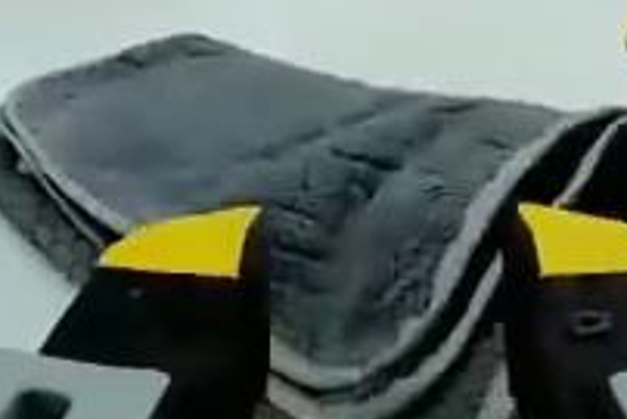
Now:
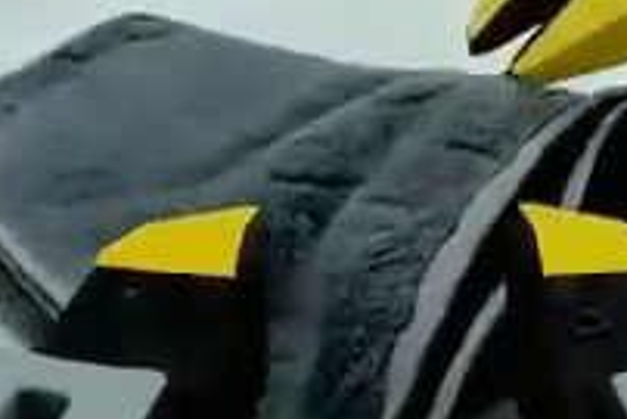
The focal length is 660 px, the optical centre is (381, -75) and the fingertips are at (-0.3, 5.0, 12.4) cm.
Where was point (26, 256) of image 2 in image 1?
[94, 203]
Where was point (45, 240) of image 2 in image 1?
[117, 193]
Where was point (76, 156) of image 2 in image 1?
[144, 134]
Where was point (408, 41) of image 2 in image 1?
[442, 79]
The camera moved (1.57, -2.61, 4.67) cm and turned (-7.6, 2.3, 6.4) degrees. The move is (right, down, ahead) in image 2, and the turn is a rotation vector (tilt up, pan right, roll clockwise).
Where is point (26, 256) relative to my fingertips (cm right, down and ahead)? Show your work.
Same point in image 1: (94, 203)
Lens distortion: too large to triangulate
Estimated depth ≈ 18.4 cm
Right of the camera ≈ -12.3 cm
Down from the camera ≈ 11.5 cm
Offset = (right, down, depth) - fingertips = (-12.3, 11.5, 18.4) - (-0.3, 5.0, 12.4) = (-12.0, 6.5, 6.0) cm
Would the fingertips close on that exact spot? no
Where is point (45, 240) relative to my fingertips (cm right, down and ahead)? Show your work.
Same point in image 1: (117, 193)
Lens distortion: too large to triangulate
Estimated depth ≈ 19.1 cm
Right of the camera ≈ -11.8 cm
Down from the camera ≈ 11.1 cm
Offset = (right, down, depth) - fingertips = (-11.8, 11.1, 19.1) - (-0.3, 5.0, 12.4) = (-11.5, 6.1, 6.7) cm
Would the fingertips close on that exact spot? no
